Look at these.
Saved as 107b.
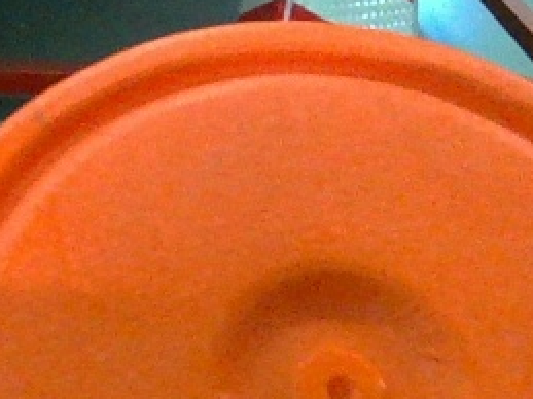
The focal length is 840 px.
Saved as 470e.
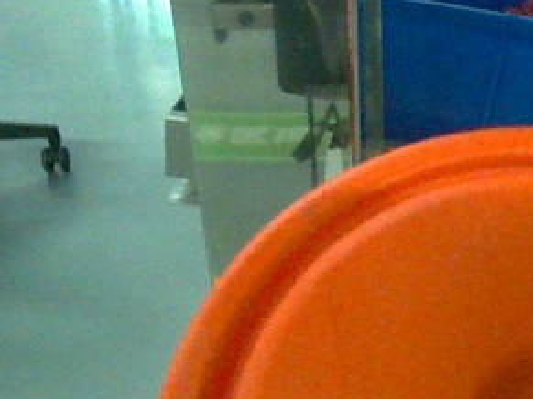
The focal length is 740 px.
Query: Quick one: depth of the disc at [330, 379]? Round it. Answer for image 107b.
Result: 9 centimetres
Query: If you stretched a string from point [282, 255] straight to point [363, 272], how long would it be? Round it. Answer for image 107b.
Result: 1 centimetre
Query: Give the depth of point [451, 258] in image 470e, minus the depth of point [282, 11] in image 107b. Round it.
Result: -67 centimetres
